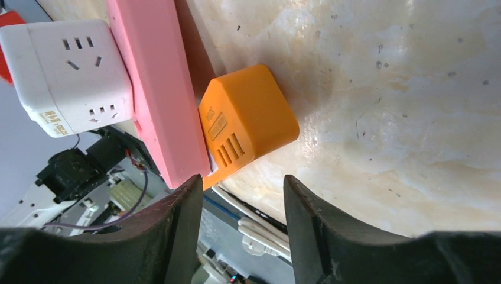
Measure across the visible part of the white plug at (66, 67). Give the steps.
True span ≈ 7.0 cm
Edge pixels: (54, 22), (83, 130)
Span in pixels = √((83 - 54)² + (130 - 22)²) = 112 px
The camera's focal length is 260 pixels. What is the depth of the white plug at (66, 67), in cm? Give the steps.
Depth = focal length × true span / span in pixels = 260 × 7.0 / 112 = 16.2 cm
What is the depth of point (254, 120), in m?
0.129
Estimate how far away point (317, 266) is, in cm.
7.3
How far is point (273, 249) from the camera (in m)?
0.294
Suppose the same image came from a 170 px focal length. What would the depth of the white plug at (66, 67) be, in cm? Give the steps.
Depth = focal length × true span / span in pixels = 170 × 7.0 / 112 = 10.6 cm
